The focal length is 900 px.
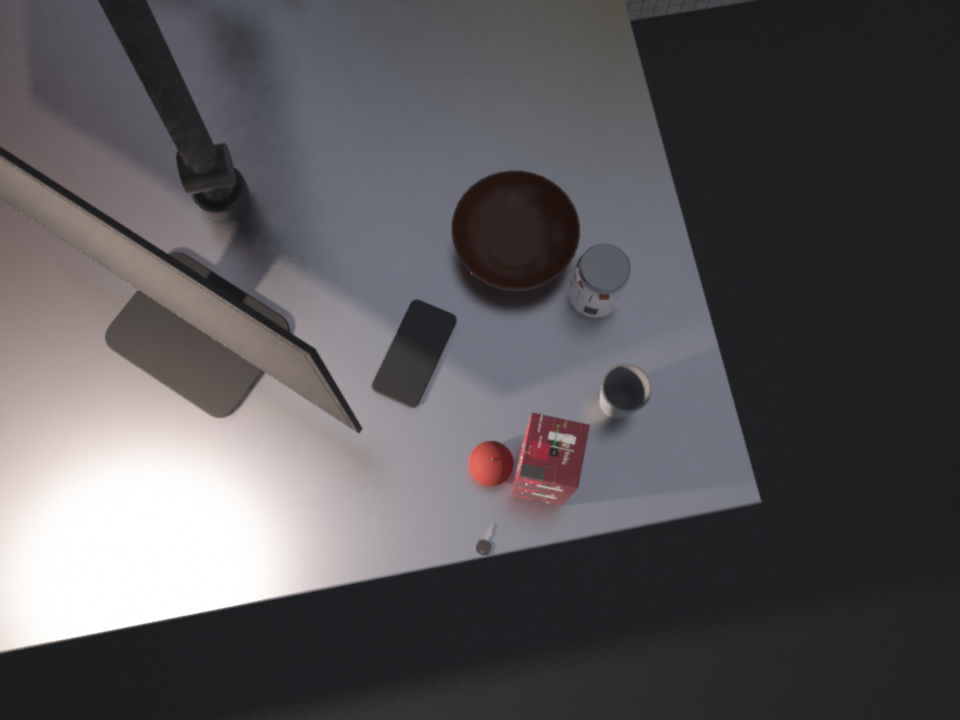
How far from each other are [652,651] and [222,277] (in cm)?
116.7

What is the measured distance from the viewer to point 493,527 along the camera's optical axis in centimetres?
119.8

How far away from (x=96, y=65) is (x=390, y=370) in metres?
0.673

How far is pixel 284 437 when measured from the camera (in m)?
1.230

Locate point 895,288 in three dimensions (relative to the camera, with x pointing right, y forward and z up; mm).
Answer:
(960, 2070, 165)

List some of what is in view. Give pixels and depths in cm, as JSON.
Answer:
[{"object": "jar", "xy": [599, 280], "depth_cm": 118.1}, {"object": "monitor", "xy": [185, 295], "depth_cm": 91.7}]

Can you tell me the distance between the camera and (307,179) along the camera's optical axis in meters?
1.333

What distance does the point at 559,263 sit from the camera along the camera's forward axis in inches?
50.26

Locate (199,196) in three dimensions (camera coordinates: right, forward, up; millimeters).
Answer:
(-402, 1285, 234)

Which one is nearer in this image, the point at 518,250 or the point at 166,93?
the point at 166,93

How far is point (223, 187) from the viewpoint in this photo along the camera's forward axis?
124.0 centimetres

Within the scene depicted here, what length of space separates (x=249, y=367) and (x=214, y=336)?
0.450 feet

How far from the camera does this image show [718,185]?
84.00 inches

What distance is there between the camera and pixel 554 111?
1.368 metres

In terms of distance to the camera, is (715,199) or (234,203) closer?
(234,203)

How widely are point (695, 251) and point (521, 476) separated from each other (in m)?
1.212

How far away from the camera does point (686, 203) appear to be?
83.47 inches
